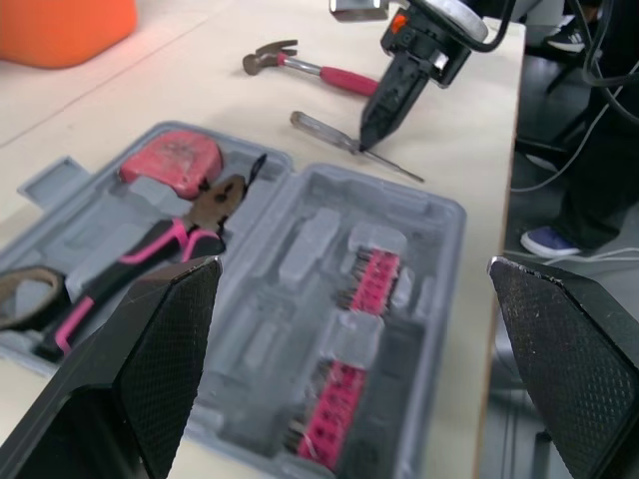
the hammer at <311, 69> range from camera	41.1 centimetres
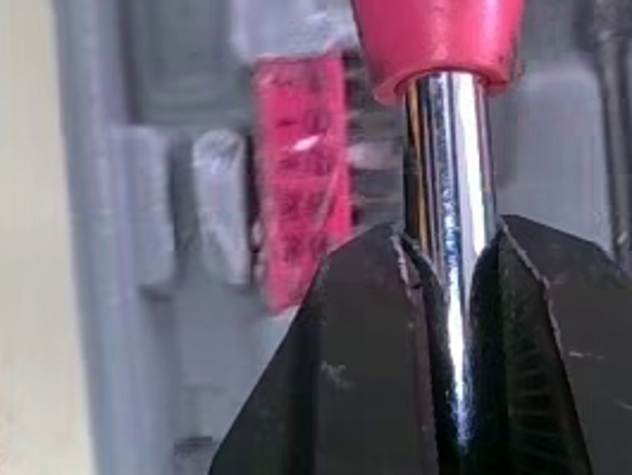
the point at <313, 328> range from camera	7.4 centimetres
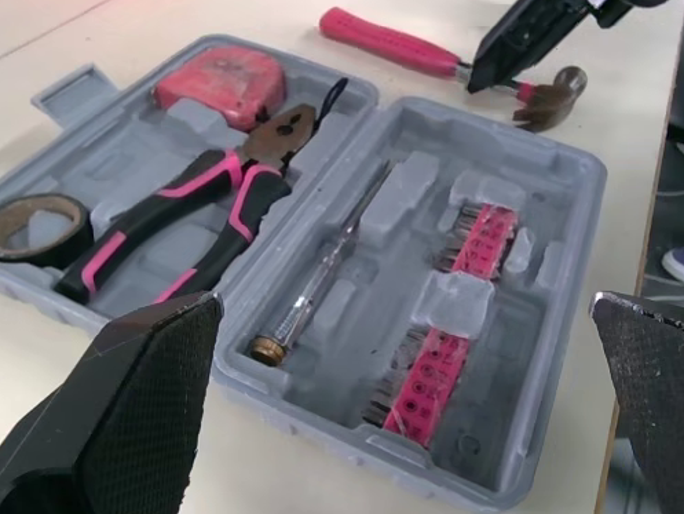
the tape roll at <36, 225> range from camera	24.0 centimetres
